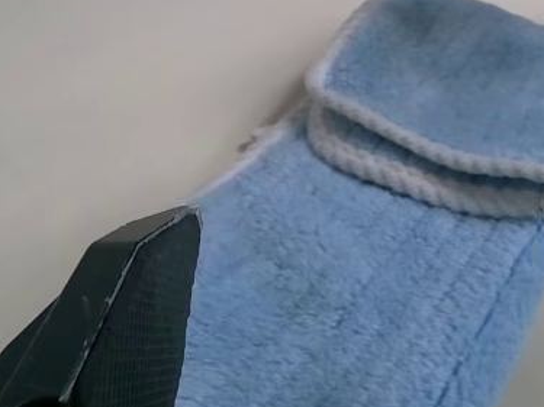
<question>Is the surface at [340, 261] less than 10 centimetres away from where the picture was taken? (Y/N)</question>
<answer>N</answer>
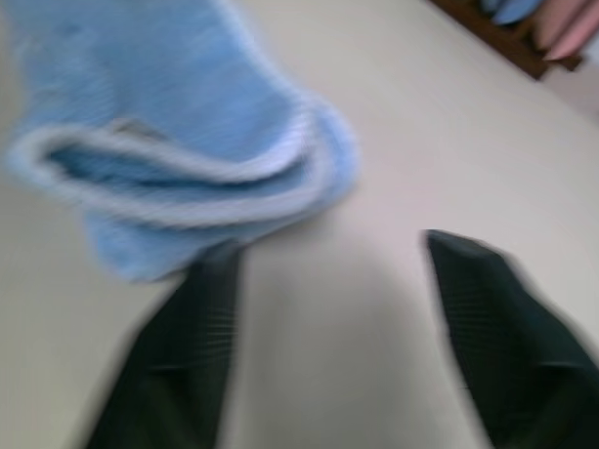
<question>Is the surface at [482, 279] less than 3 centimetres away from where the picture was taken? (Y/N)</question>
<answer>N</answer>
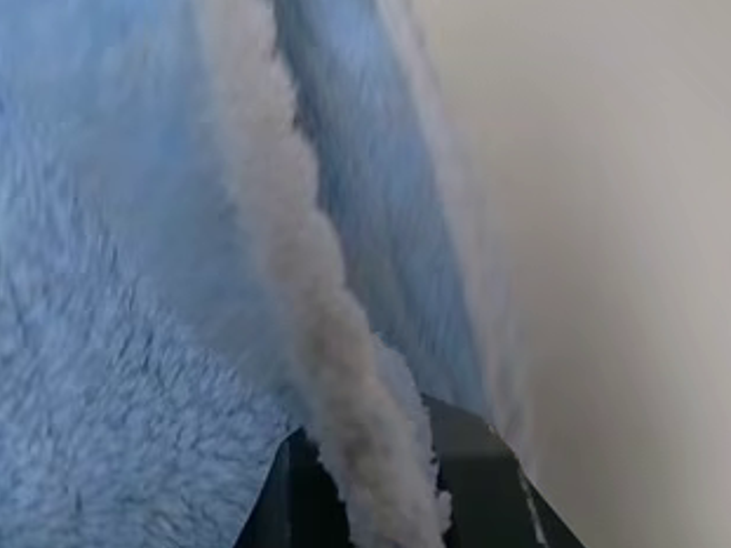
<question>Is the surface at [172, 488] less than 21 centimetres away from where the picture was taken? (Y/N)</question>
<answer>Y</answer>
